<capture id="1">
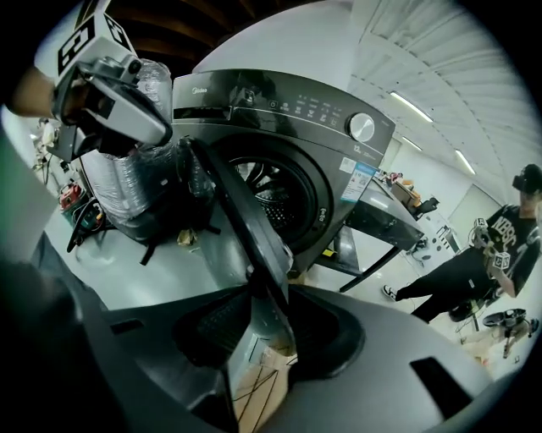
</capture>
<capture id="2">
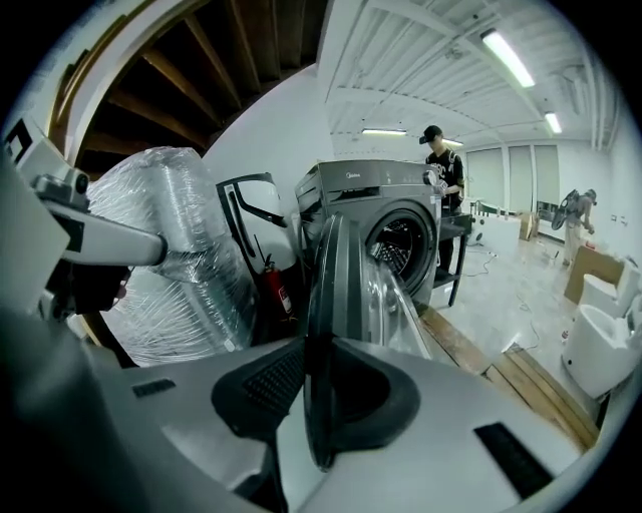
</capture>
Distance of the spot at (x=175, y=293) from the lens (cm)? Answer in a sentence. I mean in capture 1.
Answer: The spot at (x=175, y=293) has a depth from the camera of 55.9 centimeters.
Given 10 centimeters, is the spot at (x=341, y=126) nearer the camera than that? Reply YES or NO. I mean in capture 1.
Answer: NO.
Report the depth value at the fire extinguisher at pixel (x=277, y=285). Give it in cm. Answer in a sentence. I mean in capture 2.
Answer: Seen from the camera, the fire extinguisher at pixel (x=277, y=285) lies at a depth of 86.6 centimeters.
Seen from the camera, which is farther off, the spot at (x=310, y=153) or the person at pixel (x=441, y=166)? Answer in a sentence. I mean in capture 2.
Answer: Between the spot at (x=310, y=153) and the person at pixel (x=441, y=166), the object deeper in the scene is the spot at (x=310, y=153).
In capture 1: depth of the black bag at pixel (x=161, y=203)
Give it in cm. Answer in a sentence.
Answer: From where the picture was taken, the black bag at pixel (x=161, y=203) is about 67.8 centimeters away.
